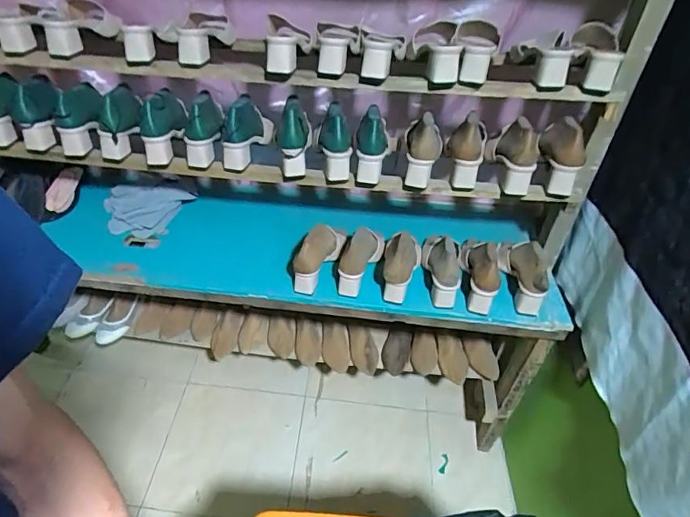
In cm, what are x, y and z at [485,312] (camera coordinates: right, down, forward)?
(31.4, 12.3, 107.7)

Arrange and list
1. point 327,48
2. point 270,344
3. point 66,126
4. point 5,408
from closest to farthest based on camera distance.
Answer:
point 5,408 < point 327,48 < point 66,126 < point 270,344

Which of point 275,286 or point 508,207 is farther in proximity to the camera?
point 508,207

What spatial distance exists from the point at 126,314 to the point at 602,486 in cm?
134.0

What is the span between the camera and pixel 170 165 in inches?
40.30

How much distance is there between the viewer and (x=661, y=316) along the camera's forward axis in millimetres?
829

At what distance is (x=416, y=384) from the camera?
1.687 m

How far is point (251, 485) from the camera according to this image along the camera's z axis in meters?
1.380

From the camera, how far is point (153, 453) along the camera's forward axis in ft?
4.864

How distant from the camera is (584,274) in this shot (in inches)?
44.91

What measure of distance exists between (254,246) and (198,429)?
27.67 inches

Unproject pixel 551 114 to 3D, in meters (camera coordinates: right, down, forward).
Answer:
(0.519, -0.366, 1.222)

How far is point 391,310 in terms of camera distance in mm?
1076

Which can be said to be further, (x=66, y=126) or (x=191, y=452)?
(x=191, y=452)

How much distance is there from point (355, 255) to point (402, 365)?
0.484 m

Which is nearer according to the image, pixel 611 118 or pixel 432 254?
pixel 611 118

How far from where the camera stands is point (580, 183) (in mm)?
1063

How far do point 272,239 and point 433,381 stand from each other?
2.778 ft

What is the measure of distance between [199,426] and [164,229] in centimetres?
69.8

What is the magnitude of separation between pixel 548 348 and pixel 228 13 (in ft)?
3.488

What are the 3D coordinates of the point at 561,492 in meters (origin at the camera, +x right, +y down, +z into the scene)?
(0.500, 0.545, 1.123)

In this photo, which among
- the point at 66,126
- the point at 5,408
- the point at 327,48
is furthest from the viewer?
the point at 66,126

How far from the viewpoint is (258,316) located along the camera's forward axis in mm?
1468
